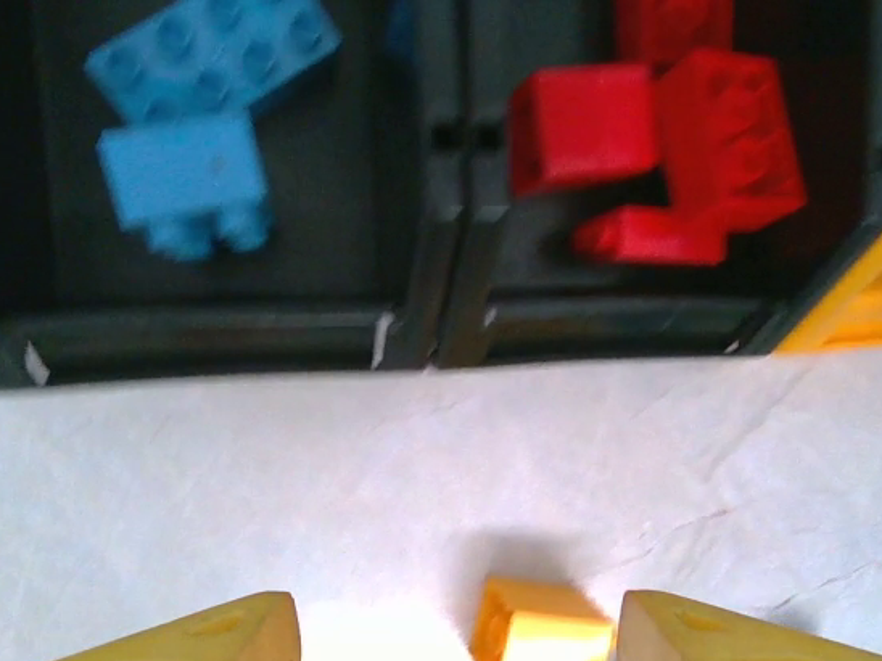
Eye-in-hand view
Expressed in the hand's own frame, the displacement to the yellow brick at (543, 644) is 0.030 meters to the right, 0.097 meters down and 0.084 meters forward.
